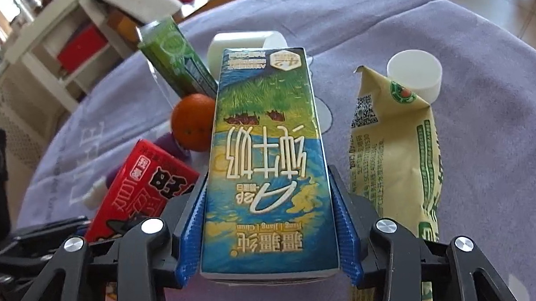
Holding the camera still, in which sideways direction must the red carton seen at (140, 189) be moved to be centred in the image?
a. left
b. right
b.
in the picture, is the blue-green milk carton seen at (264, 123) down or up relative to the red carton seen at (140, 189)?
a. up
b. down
a.
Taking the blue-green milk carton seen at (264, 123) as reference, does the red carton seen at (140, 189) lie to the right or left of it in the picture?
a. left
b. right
a.
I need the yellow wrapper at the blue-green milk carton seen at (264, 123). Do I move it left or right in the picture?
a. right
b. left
b.
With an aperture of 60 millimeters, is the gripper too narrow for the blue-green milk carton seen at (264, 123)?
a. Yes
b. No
b.
